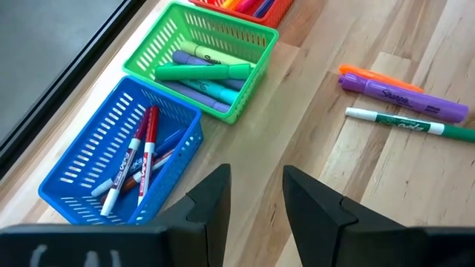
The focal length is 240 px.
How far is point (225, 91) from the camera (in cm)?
28.4
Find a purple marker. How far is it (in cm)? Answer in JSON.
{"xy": [450, 111], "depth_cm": 23.3}
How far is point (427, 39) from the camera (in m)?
0.28
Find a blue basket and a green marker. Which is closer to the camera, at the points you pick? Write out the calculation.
Blue basket: pixel (87, 164), depth ≈ 26.9 cm
Green marker: pixel (447, 130), depth ≈ 23.3 cm
Depths: 23.3 < 26.9
Answer: green marker
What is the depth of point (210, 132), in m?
0.29
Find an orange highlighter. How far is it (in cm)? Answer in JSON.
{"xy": [372, 75], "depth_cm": 26.7}
